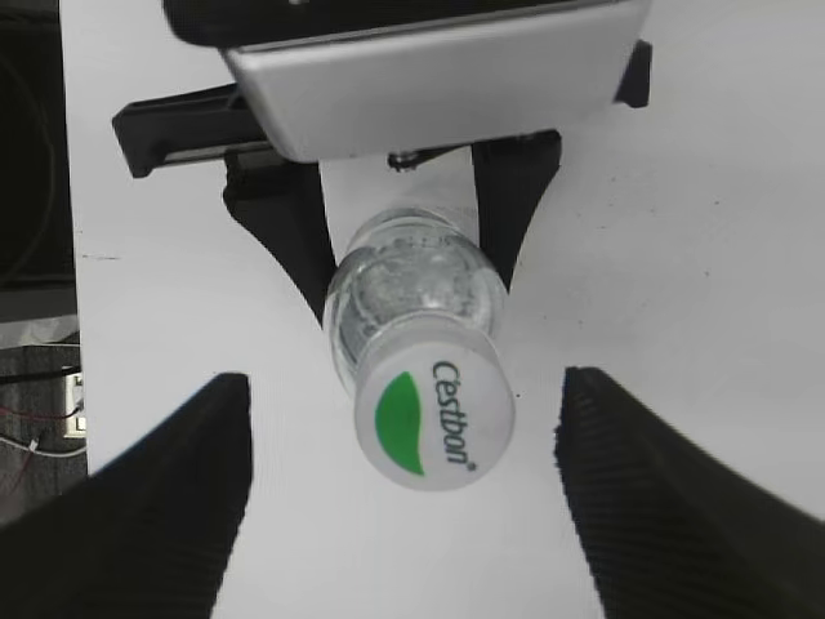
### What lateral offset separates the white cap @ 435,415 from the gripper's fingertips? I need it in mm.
Right: 5 millimetres

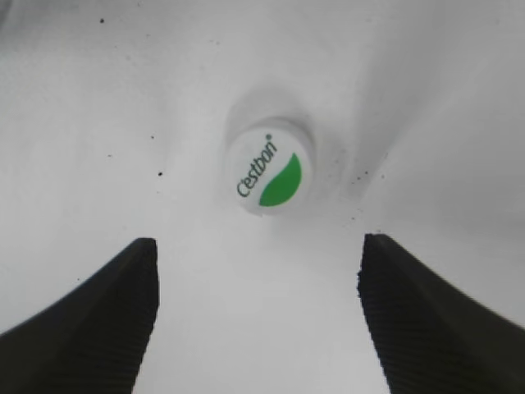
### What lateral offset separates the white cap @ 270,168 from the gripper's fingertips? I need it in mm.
Right: 4 millimetres

